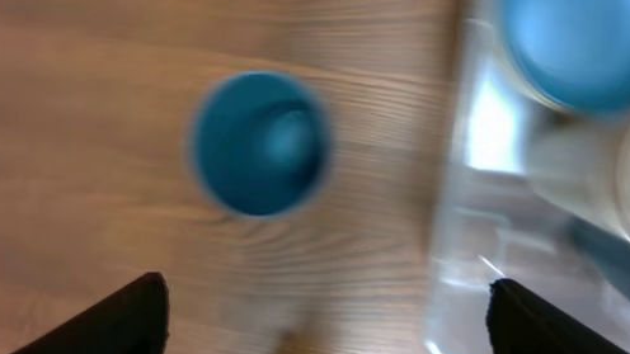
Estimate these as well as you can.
My fingers vs the blue cup located at (261, 130): how far apart, left to right (cm)? No need to be exact. Use a full sentence.
Answer: The lateral shift required before the jaws line up with the blue cup located at (261, 130) is 7 centimetres to the left.
Along the gripper's forward direction, how far do the fingertips have left to the blue cup located at (261, 130) (cm)? No need to be exact. Use a full sentence.
Answer: Ignoring sideways offset, the blue cup located at (261, 130) is ahead of the fingertips along the gripper's pointing direction by 28 centimetres.
